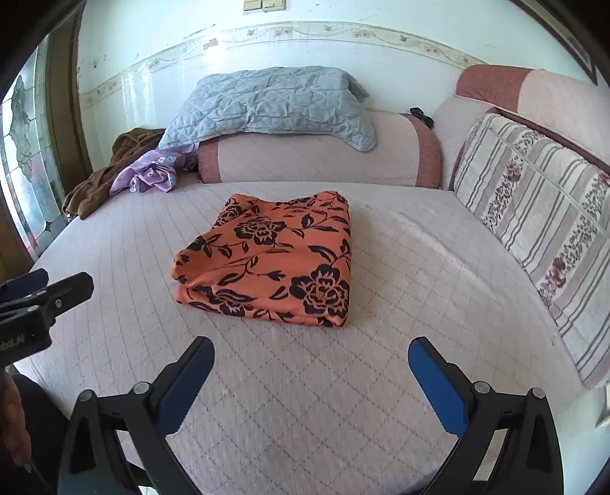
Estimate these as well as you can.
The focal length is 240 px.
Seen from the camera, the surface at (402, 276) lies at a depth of 35.5 centimeters.
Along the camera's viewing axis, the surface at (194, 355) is 8.7 centimeters out.
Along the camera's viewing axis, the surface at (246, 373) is 23.7 centimeters out.
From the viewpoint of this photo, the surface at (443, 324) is 28.2 centimeters away.
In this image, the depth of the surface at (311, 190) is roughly 59.0 centimeters.
